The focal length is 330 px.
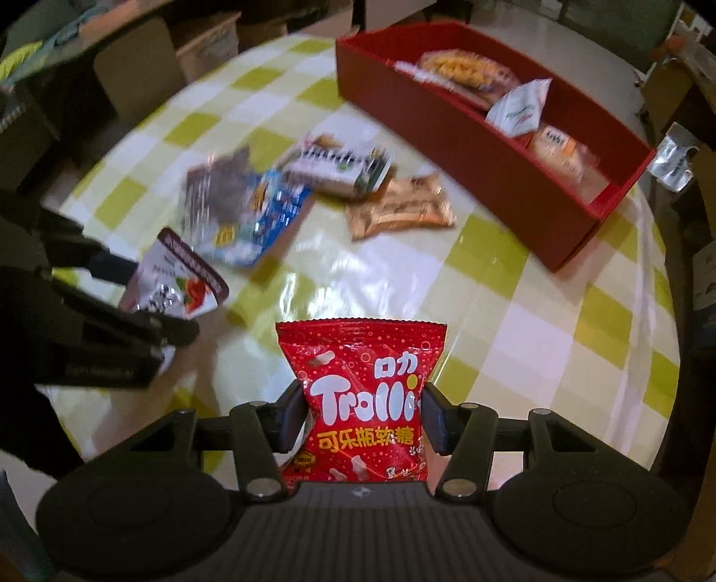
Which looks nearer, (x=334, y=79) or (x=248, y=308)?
(x=248, y=308)

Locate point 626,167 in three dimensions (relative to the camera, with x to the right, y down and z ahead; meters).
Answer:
(0.276, -0.149, 0.240)

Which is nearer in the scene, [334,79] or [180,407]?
[180,407]

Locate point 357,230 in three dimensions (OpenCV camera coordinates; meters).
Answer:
(-0.003, -0.057, 0.232)

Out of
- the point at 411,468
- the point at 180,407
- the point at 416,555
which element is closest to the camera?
the point at 416,555

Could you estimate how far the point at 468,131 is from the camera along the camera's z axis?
0.204 metres

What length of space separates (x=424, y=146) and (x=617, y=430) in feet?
0.901

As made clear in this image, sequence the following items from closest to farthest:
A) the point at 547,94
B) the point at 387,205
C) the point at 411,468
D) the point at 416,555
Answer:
1. the point at 416,555
2. the point at 411,468
3. the point at 387,205
4. the point at 547,94

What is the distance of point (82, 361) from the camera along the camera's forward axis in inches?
3.35

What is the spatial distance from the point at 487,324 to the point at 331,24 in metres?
0.764

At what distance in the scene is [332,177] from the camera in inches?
8.91

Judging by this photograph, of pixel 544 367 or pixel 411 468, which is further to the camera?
pixel 544 367

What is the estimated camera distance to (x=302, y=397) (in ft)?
0.415

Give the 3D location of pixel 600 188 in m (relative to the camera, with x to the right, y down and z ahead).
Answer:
(0.245, -0.125, 0.260)

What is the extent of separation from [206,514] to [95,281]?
0.286 metres

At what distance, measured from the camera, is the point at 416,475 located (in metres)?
0.121

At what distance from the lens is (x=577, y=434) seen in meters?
0.068

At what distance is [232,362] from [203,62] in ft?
1.667

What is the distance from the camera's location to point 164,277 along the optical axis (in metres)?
0.181

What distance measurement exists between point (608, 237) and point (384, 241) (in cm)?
20.9

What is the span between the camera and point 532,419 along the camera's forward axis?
0.080m

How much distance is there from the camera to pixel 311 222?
240mm

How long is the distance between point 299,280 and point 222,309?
5.7 centimetres
